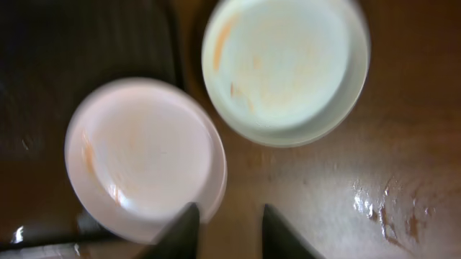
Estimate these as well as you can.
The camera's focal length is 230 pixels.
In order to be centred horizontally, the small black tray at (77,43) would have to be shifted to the right.
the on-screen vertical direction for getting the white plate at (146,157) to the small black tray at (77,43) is up
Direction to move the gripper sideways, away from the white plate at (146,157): right.
